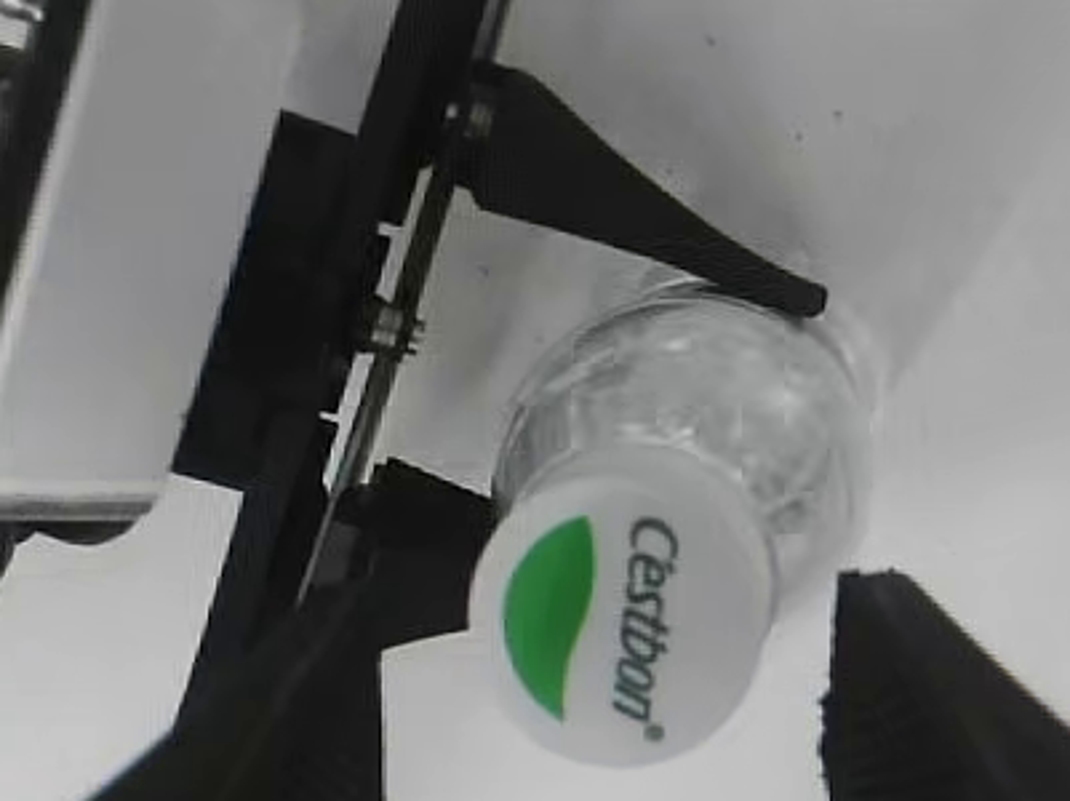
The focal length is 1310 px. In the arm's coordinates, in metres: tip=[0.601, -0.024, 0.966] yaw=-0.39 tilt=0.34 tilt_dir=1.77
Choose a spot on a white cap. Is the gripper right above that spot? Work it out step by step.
White cap: pixel (623, 594)
Going straight down, the gripper lands at: (627, 634)
Offset right in the picture ≈ -0.001 m
Offset up in the picture ≈ 0.004 m
Picture right, in the arm's axes = (cos(yaw), sin(yaw)) = (cos(-0.39), sin(-0.39)) = (0.925, -0.380)
Picture up, in the arm's axes = (-sin(yaw), cos(yaw)) = (0.380, 0.925)
Move = offset right × picture right + offset up × picture up = -0.001 × (0.925, -0.380) + 0.004 × (0.380, 0.925) = (0.001, 0.004) m
New position = tip + move = (0.601, -0.024) + (0.001, 0.004) = (0.602, -0.020) m
Distance to move = √(0.001² + 0.004²) = 0.004 m
Lined up (within 0.02 m)? 0.004 < 0.02, so yes
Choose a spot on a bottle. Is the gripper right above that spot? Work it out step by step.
Bottle: pixel (681, 476)
Going straight down, the gripper lands at: (627, 634)
Offset right in the picture ≈ 0.004 m
Offset up in the picture ≈ 0.016 m
Picture right, in the arm's axes = (cos(yaw), sin(yaw)) = (cos(-0.39), sin(-0.39)) = (0.925, -0.380)
Picture up, in the arm's axes = (-sin(yaw), cos(yaw)) = (0.380, 0.925)
Move = offset right × picture right + offset up × picture up = 0.004 × (0.925, -0.380) + 0.016 × (0.380, 0.925) = (0.010, 0.013) m
New position = tip + move = (0.601, -0.024) + (0.010, 0.013) = (0.611, -0.011) m
Distance to move = √(0.010² + 0.013²) = 0.016 m
Lined up (within 0.02 m)? 0.016 < 0.02, so yes
